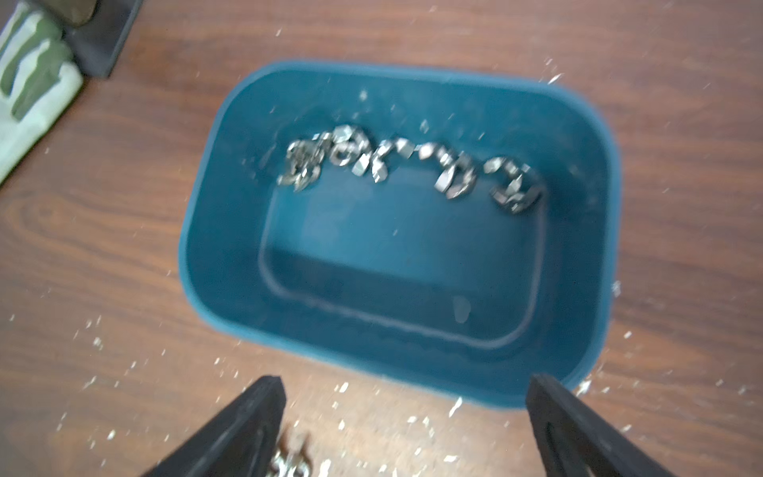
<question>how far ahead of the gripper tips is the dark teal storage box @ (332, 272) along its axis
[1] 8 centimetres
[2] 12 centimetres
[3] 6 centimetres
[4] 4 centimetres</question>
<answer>[2]</answer>
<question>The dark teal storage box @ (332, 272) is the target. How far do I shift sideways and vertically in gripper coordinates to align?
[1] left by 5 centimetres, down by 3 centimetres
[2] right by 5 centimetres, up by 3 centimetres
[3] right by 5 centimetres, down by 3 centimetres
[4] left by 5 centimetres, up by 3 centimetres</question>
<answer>[1]</answer>
